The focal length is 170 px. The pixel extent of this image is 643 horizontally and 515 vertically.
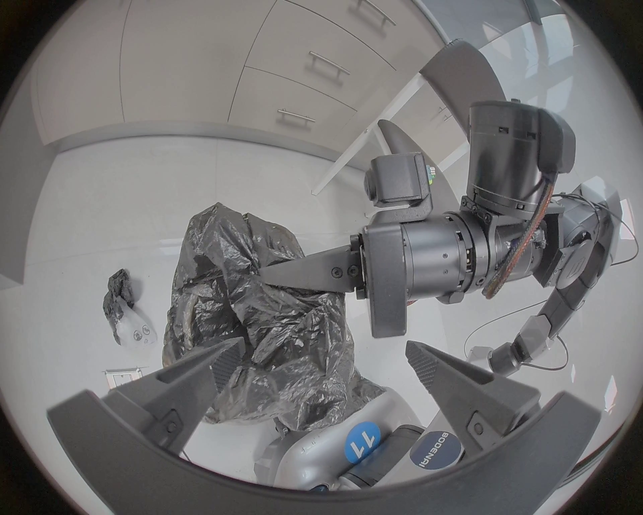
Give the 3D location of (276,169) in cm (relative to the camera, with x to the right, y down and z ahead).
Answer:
(-19.3, -37.7, 68.0)

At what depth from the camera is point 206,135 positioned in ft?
1.725

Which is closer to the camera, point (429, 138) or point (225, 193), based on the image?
point (225, 193)

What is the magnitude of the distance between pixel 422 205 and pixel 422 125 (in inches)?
37.62

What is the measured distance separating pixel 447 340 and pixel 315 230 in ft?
4.103

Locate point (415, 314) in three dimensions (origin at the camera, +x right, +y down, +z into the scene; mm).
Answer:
(545, 328, 904)

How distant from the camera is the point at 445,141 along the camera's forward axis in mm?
778

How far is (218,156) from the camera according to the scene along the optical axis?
54.3 centimetres

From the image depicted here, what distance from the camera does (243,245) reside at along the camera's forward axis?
13.5cm

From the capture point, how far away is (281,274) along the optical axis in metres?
0.123

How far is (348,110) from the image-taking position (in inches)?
21.84

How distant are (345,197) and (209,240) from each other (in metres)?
0.824

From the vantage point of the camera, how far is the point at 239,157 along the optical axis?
59.5cm

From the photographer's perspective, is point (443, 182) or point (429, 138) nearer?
point (443, 182)

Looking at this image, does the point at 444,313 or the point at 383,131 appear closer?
the point at 383,131

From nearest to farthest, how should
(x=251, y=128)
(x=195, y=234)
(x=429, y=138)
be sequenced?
(x=195, y=234) < (x=251, y=128) < (x=429, y=138)

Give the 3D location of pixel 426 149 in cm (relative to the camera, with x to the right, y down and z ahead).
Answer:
(63.4, -65.5, 84.4)

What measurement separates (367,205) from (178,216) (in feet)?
2.942

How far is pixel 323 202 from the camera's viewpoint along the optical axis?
770 millimetres

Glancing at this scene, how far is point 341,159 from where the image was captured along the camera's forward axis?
57.8cm

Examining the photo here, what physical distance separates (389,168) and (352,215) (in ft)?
2.588

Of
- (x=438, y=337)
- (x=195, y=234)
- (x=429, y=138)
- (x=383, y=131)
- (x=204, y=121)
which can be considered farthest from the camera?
(x=438, y=337)

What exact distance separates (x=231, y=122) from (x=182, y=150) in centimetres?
21.2
